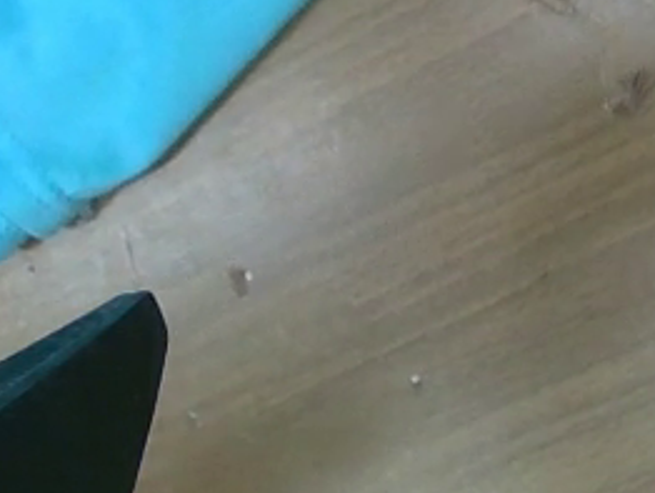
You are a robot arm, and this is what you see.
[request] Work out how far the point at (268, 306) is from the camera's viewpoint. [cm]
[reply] 29.6 cm
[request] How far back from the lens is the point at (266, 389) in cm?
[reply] 30.1 cm
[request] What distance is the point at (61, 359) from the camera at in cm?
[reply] 12.2 cm
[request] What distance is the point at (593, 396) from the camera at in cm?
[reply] 27.4 cm
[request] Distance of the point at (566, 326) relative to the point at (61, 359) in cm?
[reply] 18.0 cm
